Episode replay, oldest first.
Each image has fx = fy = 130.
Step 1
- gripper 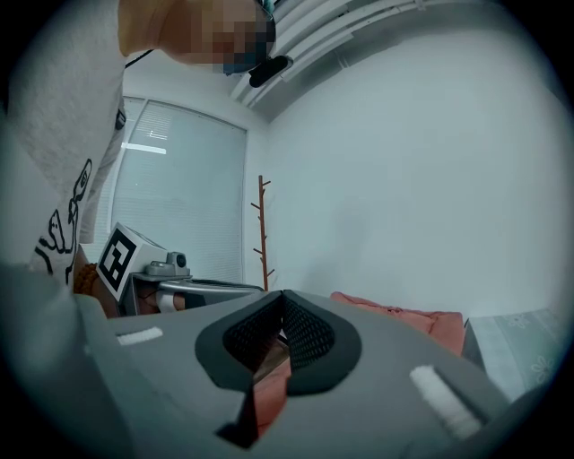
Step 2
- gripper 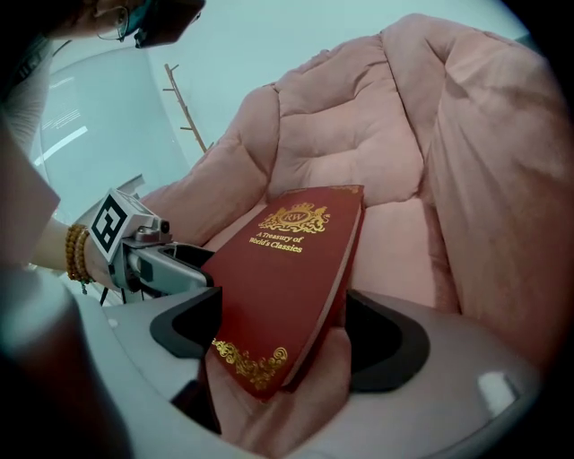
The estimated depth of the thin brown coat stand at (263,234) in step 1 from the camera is 1091 millimetres.
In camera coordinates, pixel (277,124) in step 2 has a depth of 370 millimetres.
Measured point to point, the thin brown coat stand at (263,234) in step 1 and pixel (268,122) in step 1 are 1406 millimetres apart.
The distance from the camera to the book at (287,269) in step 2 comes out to 117 millimetres.
